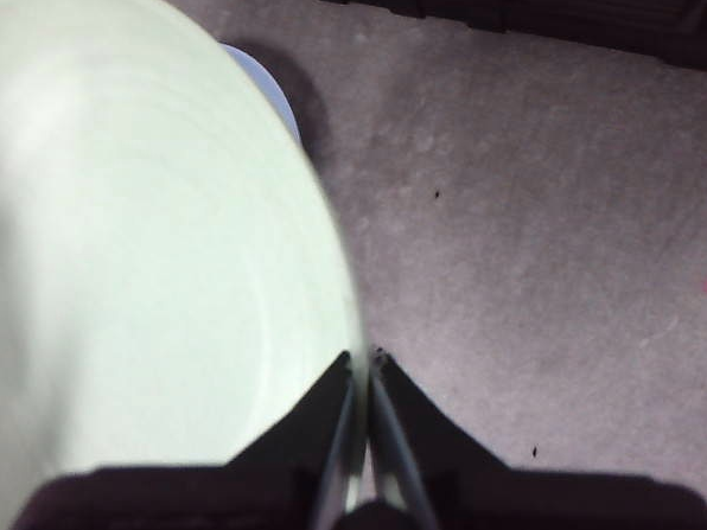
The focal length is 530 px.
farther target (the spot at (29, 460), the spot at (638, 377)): The spot at (638, 377).
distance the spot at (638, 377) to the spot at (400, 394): 24cm.
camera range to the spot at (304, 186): 14cm.
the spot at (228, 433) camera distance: 17cm.
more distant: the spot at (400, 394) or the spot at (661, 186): The spot at (661, 186).
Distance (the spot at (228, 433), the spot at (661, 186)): 25cm.
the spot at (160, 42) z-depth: 15cm.
